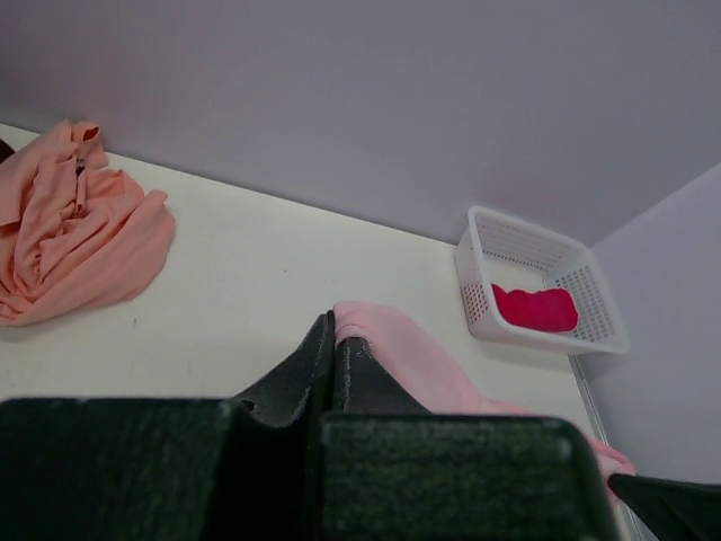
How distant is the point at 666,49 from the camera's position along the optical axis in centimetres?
57.6

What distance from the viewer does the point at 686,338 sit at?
78.5cm

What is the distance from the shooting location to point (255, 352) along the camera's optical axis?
1.955ft

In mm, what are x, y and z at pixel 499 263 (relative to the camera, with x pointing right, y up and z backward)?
(304, 22, -951)

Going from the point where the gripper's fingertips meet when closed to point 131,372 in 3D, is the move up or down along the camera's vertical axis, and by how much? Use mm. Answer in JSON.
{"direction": "down", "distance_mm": 98}

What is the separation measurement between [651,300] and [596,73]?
18.86 inches

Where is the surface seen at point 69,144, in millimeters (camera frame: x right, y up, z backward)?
(-364, 162, -549)

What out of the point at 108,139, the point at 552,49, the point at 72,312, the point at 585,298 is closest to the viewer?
the point at 72,312

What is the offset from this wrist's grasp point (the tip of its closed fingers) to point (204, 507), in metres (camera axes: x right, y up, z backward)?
(-0.006, 0.000, 0.116)

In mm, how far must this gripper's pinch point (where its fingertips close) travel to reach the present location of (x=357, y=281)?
597

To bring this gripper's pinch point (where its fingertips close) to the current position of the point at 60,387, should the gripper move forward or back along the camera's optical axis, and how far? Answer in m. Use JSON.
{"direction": "forward", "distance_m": 0.321}

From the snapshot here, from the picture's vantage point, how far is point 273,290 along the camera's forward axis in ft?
2.164

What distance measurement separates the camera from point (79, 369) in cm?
48.9

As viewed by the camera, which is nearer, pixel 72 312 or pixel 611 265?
pixel 72 312

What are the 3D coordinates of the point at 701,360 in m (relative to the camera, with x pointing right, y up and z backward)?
(0.596, -0.151, -0.758)

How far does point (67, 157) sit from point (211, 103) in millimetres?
191

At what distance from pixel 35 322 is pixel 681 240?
1031 millimetres

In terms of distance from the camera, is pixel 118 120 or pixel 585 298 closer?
pixel 118 120

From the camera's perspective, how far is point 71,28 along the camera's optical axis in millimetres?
493

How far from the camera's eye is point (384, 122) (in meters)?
0.643

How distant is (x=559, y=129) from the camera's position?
68.0 centimetres

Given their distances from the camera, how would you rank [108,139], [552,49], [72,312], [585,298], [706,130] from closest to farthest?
[72,312] < [552,49] < [108,139] < [706,130] < [585,298]

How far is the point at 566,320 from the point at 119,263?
0.787 m

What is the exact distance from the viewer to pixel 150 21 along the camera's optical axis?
49.3cm

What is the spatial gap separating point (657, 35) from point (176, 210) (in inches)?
27.24

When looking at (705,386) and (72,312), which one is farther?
(705,386)

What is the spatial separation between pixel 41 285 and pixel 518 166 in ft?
2.297
